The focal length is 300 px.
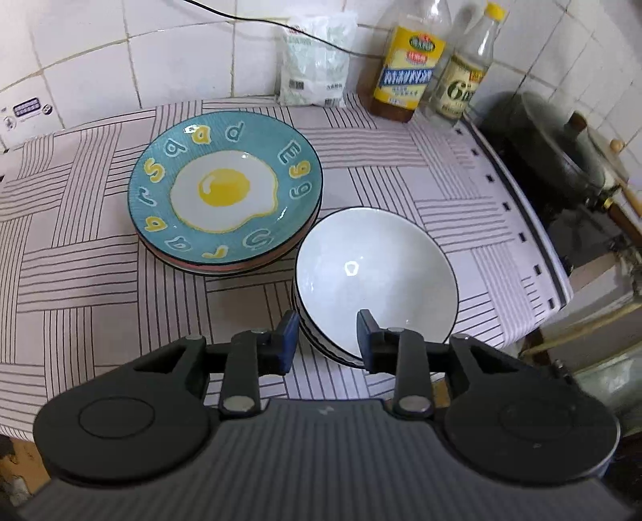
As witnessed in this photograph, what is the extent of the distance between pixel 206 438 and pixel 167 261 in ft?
0.721

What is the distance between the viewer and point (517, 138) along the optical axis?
18.14 inches

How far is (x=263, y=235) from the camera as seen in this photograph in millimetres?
276

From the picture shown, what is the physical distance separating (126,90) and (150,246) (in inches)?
9.84

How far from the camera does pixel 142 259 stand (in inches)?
10.49

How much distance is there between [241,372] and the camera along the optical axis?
0.074 m

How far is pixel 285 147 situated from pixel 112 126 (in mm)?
268

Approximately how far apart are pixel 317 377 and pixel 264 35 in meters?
0.407

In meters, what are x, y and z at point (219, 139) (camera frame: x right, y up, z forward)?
(-0.117, 0.130, 0.315)

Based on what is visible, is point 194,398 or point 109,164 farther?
point 109,164

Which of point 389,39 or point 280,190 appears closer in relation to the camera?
point 280,190

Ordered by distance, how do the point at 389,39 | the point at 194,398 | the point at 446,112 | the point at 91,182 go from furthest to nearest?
the point at 446,112, the point at 389,39, the point at 91,182, the point at 194,398

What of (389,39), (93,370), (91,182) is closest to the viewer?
(93,370)

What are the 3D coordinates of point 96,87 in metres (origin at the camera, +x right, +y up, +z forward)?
(-0.299, 0.218, 0.266)

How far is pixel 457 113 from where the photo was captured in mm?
438

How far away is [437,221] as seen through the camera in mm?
371

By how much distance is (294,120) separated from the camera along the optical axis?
1.291 ft

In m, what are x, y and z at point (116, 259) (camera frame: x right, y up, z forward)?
(-0.211, -0.007, 0.259)

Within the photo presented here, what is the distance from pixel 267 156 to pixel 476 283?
0.293m

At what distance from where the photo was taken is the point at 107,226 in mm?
270

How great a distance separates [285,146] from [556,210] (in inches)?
21.18

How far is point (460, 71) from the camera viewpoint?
36.9 cm

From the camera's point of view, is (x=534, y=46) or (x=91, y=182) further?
(x=534, y=46)
